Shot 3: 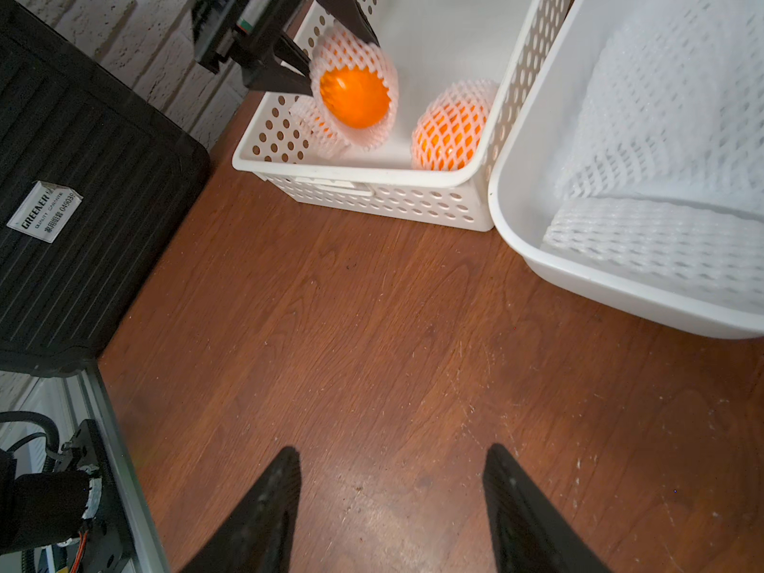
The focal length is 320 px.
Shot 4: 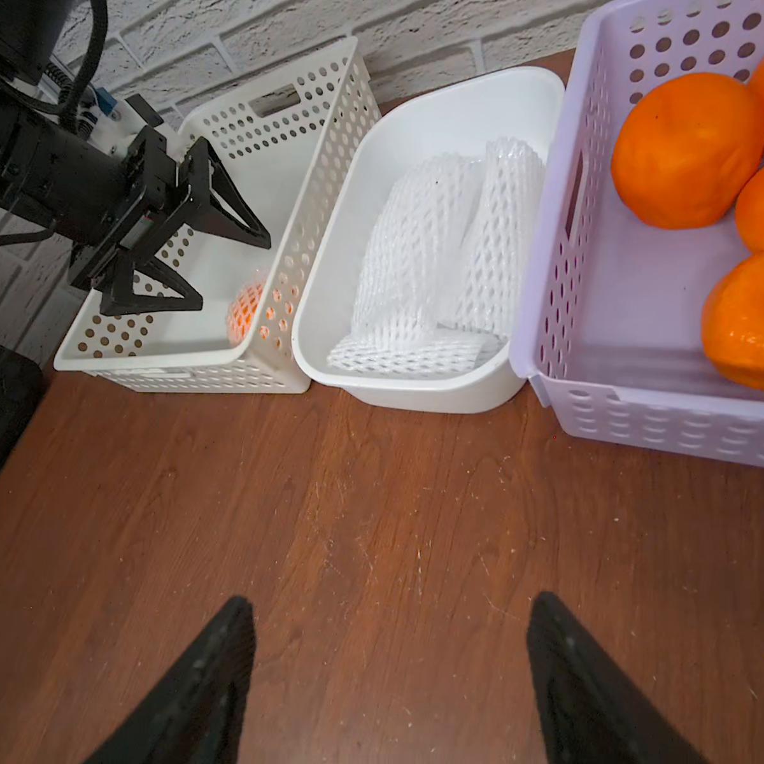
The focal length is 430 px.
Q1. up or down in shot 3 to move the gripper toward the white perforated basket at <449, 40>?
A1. up

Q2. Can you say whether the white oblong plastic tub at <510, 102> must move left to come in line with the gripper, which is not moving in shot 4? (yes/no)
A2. Yes.

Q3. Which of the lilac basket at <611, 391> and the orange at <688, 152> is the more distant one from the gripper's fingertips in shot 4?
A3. orange

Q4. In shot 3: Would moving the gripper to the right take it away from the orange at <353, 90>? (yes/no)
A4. Yes.

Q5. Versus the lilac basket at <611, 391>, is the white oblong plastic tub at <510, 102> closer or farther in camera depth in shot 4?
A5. farther

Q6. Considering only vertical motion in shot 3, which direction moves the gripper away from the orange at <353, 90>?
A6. down

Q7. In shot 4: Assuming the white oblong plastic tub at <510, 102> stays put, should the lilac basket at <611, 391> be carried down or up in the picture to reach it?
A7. up

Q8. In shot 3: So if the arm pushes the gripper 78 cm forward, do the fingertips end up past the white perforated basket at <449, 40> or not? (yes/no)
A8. Yes.

